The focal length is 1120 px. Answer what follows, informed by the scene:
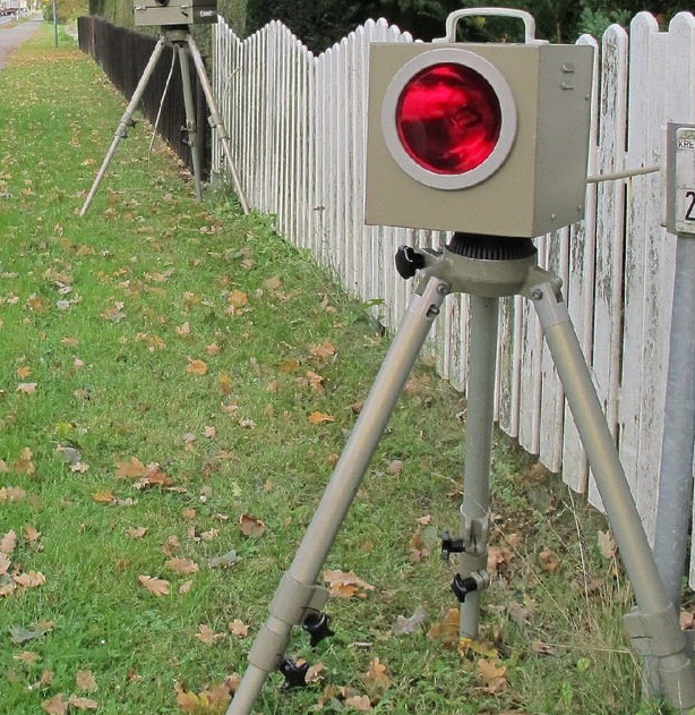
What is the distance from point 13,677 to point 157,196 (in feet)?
23.7

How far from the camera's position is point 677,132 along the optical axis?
95.3 inches

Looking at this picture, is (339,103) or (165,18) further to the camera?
(165,18)

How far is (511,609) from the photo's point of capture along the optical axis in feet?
11.0

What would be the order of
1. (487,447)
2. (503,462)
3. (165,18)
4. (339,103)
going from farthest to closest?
1. (165,18)
2. (339,103)
3. (503,462)
4. (487,447)

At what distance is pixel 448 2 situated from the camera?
909 centimetres

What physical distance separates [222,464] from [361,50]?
2741mm

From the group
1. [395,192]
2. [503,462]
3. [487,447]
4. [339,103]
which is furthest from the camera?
[339,103]

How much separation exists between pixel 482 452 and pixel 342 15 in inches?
302

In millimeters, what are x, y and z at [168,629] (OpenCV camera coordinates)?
(-528, 799, 3272)

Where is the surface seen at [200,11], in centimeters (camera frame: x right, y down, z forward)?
(-117, -275, 895)

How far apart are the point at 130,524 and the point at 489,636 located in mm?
1350

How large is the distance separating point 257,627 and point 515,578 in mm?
863

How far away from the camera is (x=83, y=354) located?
5.57 m

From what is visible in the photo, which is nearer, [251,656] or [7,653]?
[251,656]

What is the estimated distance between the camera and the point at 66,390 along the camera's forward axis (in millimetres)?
5096

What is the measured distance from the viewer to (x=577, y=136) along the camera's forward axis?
7.85 feet

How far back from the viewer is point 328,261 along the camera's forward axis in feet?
22.7

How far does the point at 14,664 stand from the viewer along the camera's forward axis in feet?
10.1

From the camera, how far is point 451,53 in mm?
2236

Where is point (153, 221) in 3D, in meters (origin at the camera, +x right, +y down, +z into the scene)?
(-1.51, -1.06, 8.70)

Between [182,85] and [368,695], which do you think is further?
[182,85]

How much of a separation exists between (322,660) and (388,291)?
9.64 feet
